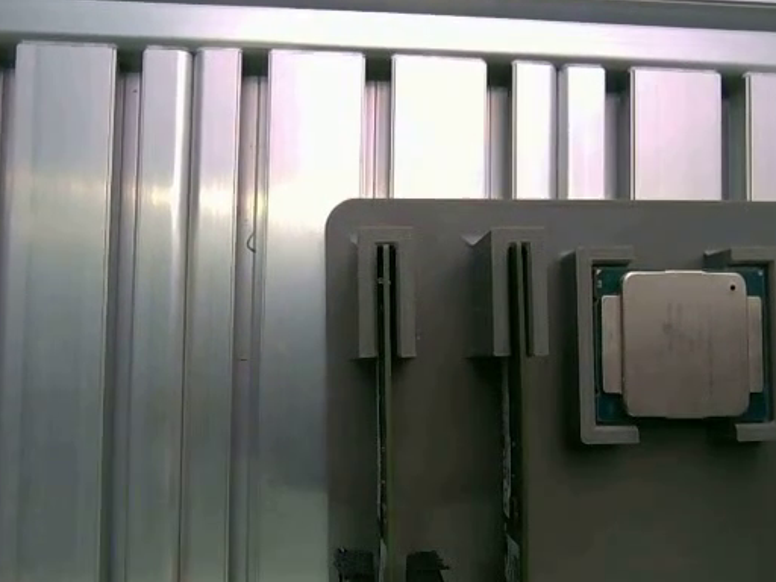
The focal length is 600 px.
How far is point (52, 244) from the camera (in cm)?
18.6
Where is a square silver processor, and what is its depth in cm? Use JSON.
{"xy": [684, 320], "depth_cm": 17.3}
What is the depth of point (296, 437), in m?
0.18
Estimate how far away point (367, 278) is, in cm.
16.4
